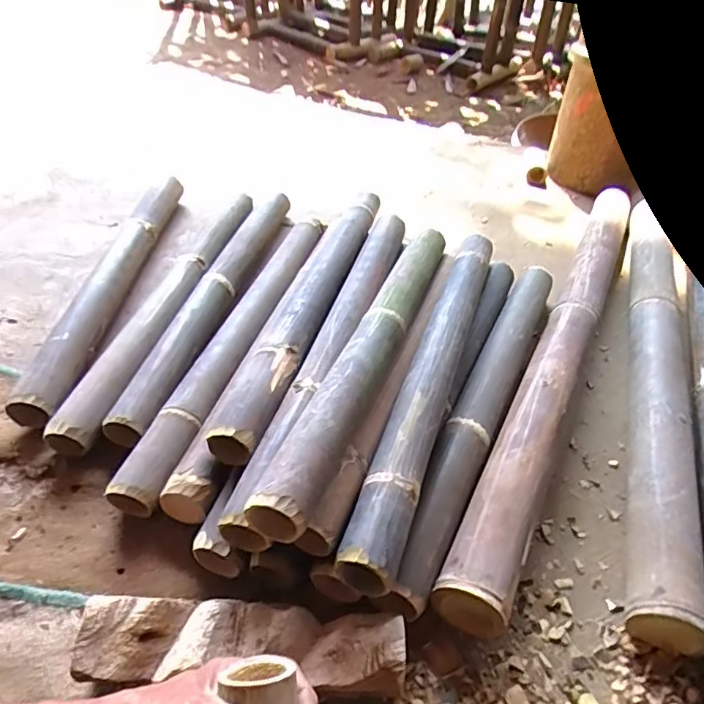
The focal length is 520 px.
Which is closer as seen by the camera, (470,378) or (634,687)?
(634,687)

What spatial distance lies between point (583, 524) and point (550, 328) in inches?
12.60

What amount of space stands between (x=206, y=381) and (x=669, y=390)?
2.119 ft

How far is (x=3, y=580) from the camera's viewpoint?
21.78 inches

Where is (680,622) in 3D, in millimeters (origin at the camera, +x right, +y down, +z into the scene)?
(318, 262, 506)

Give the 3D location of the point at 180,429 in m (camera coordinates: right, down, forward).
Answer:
(-0.212, 0.096, 0.647)

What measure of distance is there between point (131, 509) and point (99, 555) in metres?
0.056

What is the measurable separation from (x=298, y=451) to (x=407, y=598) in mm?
181

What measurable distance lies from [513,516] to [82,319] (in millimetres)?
653

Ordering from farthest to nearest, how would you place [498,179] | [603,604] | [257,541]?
[498,179]
[603,604]
[257,541]

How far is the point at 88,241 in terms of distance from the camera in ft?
3.313

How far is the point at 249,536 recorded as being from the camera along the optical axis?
510 millimetres

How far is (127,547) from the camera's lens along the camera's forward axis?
58.9 cm

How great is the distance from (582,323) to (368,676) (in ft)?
2.013

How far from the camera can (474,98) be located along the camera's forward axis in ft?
7.980

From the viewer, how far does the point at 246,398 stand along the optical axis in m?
0.617

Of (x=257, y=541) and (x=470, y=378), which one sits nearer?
(x=257, y=541)

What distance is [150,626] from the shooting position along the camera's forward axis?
19.81 inches

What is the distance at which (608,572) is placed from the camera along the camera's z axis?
2.006 feet

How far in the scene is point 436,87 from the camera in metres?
2.456

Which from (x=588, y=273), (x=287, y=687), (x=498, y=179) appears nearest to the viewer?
(x=287, y=687)

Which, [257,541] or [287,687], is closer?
[287,687]

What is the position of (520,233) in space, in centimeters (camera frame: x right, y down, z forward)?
(37.7, -26.6, 116.9)
